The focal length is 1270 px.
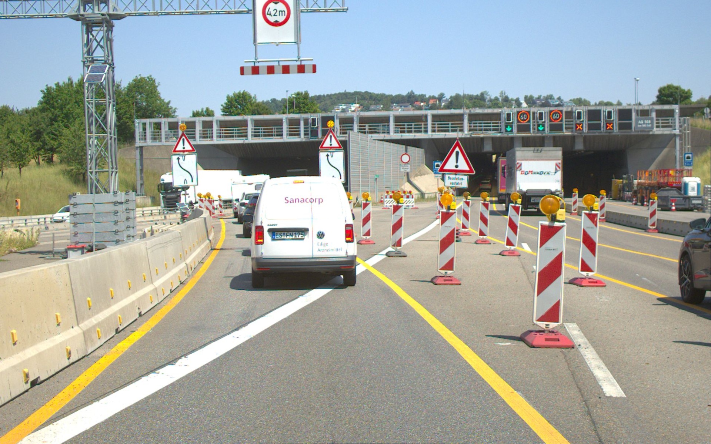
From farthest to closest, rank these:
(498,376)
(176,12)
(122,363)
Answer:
(176,12)
(122,363)
(498,376)

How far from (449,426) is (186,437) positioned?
1.74 m

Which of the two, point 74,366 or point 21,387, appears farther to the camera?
point 74,366

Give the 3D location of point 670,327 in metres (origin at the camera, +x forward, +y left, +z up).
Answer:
(15.01, -3.75, -1.30)

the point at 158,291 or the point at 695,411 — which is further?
the point at 158,291

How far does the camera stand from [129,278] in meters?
15.0

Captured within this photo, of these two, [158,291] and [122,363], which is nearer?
[122,363]

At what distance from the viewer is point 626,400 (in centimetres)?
964

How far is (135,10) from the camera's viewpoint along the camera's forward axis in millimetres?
33498

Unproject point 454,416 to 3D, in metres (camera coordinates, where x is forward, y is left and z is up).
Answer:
(8.97, -0.72, -1.40)

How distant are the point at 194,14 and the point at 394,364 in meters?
23.3

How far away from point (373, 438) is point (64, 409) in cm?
239

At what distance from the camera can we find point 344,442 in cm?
795

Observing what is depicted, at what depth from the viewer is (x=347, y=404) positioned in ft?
30.7

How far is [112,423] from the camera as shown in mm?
8534

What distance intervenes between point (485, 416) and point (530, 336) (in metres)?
4.75

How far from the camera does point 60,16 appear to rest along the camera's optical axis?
3316 cm

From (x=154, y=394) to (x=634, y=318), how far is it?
8.23 metres

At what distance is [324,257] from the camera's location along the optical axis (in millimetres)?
20056

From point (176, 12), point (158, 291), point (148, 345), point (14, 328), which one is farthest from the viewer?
point (176, 12)

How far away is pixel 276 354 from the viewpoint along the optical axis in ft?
40.1

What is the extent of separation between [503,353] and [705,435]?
168 inches

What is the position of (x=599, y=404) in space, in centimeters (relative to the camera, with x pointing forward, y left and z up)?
(947, -184, -139)
